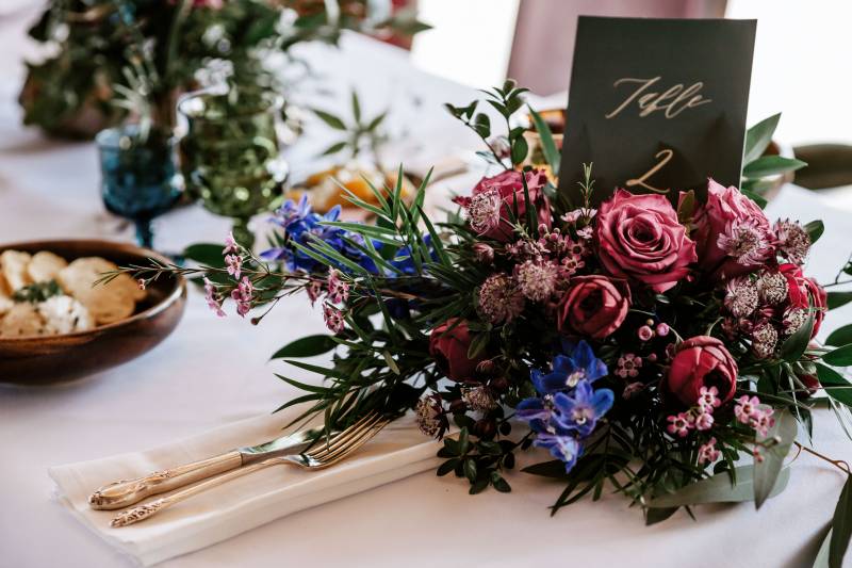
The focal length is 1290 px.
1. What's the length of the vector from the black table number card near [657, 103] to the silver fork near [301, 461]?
around 31.7 centimetres
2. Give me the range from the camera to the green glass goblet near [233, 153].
around 103.6 centimetres
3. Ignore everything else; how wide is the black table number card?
around 13.9 centimetres
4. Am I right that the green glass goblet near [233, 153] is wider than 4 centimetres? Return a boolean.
true
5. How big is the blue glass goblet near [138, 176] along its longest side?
around 10.2 centimetres
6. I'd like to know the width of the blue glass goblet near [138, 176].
around 6.3 centimetres
